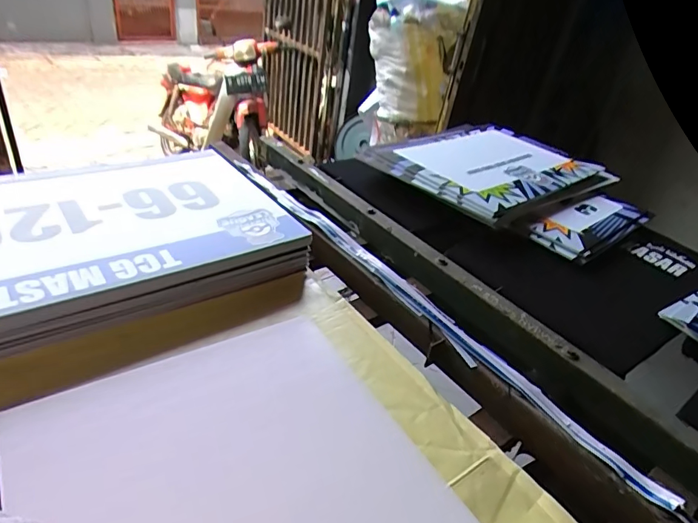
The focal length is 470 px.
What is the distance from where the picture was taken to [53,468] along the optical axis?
51.7 centimetres

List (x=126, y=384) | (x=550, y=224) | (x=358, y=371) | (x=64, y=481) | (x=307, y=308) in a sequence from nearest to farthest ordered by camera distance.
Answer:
(x=64, y=481) → (x=126, y=384) → (x=358, y=371) → (x=307, y=308) → (x=550, y=224)

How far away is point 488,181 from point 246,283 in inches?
27.03

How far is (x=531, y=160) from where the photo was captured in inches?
52.48

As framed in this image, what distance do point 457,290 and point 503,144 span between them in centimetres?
72.7

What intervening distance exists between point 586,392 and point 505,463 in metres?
0.19

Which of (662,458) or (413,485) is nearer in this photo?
(413,485)

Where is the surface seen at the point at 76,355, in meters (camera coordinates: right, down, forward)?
(-0.386, 0.133, 0.666)

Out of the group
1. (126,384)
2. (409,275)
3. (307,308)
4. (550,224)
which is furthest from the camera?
(550,224)

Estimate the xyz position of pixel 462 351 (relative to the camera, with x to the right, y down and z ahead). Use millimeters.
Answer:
(168, 135, 701)

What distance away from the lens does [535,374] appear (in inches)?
29.89

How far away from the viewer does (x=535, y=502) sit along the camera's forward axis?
1.817ft

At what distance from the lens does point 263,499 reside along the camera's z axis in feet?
1.83

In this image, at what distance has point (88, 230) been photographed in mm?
747

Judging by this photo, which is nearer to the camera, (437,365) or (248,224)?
(437,365)

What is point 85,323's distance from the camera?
0.65m

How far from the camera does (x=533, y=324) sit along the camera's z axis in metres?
0.77

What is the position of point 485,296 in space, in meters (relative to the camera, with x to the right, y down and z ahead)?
(0.238, 0.061, 0.821)

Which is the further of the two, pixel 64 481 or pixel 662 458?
pixel 662 458

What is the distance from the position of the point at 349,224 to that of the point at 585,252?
514 mm

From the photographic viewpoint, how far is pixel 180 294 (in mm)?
721

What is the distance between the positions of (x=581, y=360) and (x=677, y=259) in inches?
22.68

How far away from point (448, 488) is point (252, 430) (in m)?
0.25
